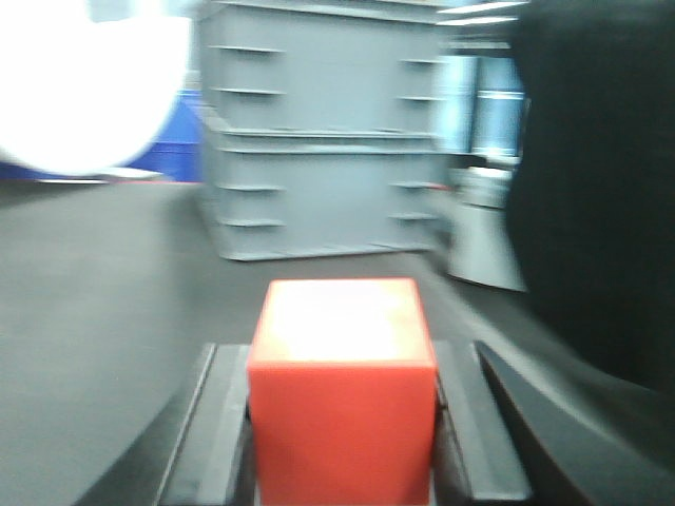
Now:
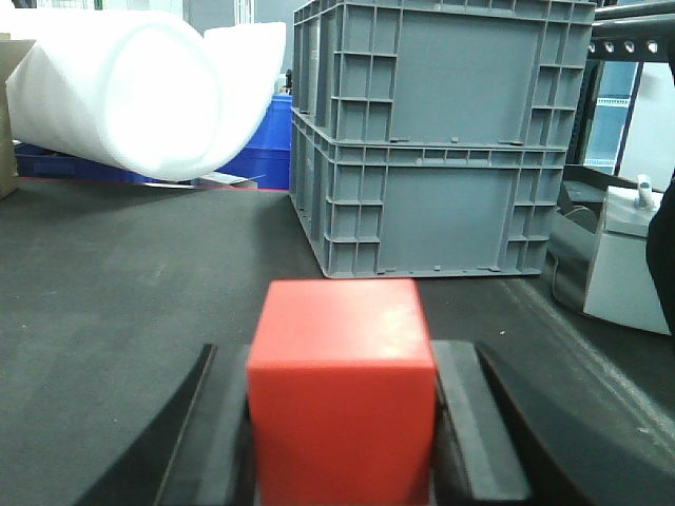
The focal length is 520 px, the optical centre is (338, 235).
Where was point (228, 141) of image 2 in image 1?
[135, 136]
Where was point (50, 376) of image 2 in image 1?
out of view
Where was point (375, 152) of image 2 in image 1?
[272, 140]
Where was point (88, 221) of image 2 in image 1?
out of view
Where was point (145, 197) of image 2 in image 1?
[50, 193]
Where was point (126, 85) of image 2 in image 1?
[24, 81]
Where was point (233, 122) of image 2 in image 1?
[140, 117]
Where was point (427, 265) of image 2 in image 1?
[326, 243]
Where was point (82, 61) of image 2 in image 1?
out of view
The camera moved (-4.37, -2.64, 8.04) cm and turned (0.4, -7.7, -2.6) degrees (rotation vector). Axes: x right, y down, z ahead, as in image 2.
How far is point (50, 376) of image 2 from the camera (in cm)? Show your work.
Same point in image 1: out of view, so can't triangulate
Depth ≈ 57.1 cm
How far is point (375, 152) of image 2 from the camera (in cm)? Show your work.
Same point in image 1: (272, 140)
Lens distortion: small
Without the rotation = (272, 140) rotated by (-0.4, 7.7, 2.6) degrees = (346, 143)
Disparity in x = 346 − 375 = -29 px
Pixels from centre = 346 − 338 = 8 px
Depth = (focal length × move right − pixels from centre × move ahead) ÷ disparity = (520 × (-4.37) − 8 × 8.04) ÷ (-29) = (-2272.4 − 64.32) ÷ (-29) = -2336.72 ÷ (-29) = 80.6 cm
